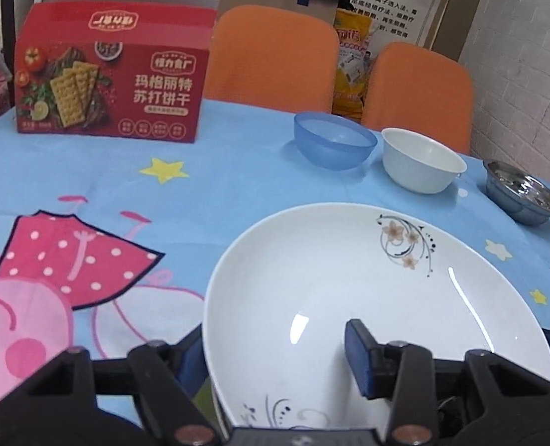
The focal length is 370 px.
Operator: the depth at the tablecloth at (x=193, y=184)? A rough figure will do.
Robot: Relative to the camera, the tablecloth at (x=193, y=184) sits at a depth of 33 centimetres.
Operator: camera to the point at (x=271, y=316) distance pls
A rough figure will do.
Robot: The z-distance from the camera to the point at (x=271, y=316) is 16 centimetres.
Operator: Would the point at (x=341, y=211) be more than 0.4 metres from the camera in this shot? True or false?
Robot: False
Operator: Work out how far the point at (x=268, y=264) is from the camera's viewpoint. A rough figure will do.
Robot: The z-distance from the camera to the point at (x=268, y=264) is 17 centimetres.
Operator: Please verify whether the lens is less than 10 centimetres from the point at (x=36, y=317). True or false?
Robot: False
